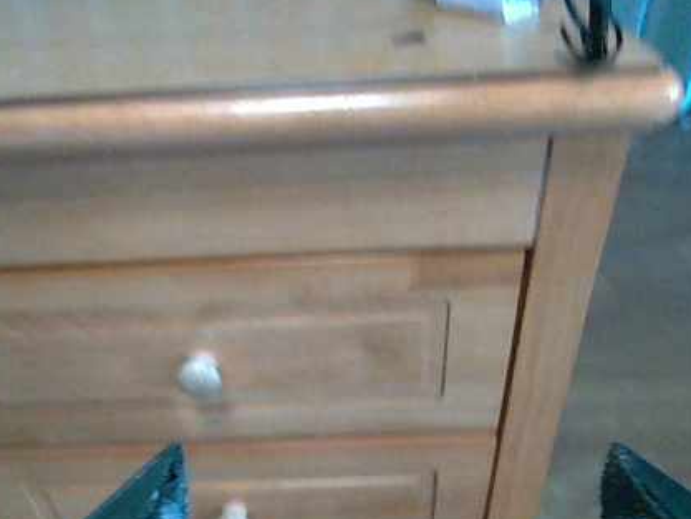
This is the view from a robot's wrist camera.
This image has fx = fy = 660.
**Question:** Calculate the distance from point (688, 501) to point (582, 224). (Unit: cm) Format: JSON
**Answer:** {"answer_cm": 26.9}

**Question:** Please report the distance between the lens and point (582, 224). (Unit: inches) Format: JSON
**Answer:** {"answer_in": 13.2}

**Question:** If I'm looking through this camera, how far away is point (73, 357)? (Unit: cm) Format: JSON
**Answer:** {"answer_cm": 38.2}

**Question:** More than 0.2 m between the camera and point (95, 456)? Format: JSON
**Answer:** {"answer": true}

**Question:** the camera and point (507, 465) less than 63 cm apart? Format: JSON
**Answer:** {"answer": true}

